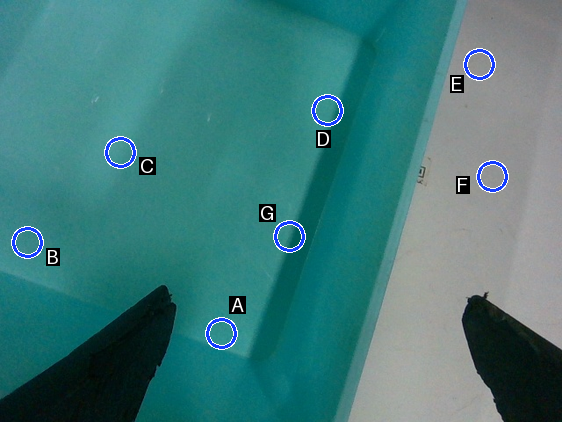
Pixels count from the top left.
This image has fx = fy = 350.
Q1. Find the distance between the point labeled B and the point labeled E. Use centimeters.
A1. About 32 cm

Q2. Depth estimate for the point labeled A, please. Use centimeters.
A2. About 20 cm

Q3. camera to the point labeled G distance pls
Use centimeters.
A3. About 22 cm

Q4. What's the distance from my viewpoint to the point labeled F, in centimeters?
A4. About 24 cm

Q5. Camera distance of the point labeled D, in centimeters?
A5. About 23 cm

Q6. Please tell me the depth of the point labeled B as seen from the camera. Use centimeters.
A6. About 20 cm

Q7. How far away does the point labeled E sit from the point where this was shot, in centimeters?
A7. About 26 cm

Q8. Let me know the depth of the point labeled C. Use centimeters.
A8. About 21 cm

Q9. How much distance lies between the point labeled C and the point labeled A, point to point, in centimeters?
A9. About 12 cm

